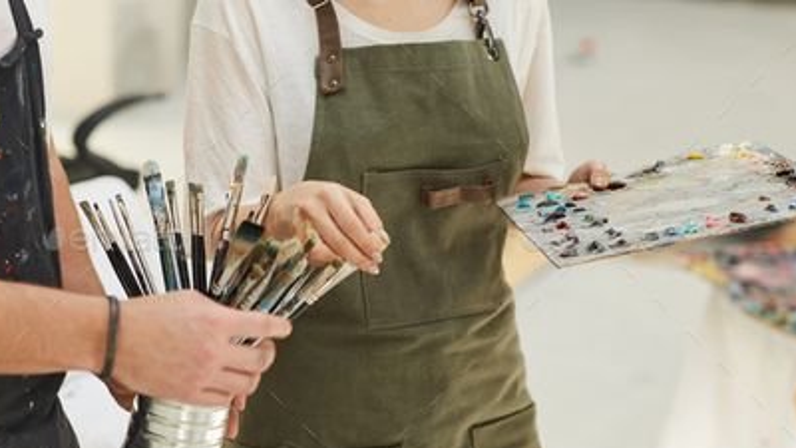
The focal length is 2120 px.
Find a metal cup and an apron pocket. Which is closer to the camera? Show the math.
Metal cup: pixel (176, 439), depth ~ 182.4 cm
Apron pocket: pixel (436, 245), depth ~ 209.5 cm
Compare the depths: 182.4 < 209.5
Answer: metal cup
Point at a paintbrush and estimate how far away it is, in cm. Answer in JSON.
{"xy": [229, 220], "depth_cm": 187.4}
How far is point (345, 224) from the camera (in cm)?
185.1
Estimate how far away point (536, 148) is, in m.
2.201
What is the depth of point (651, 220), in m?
1.992
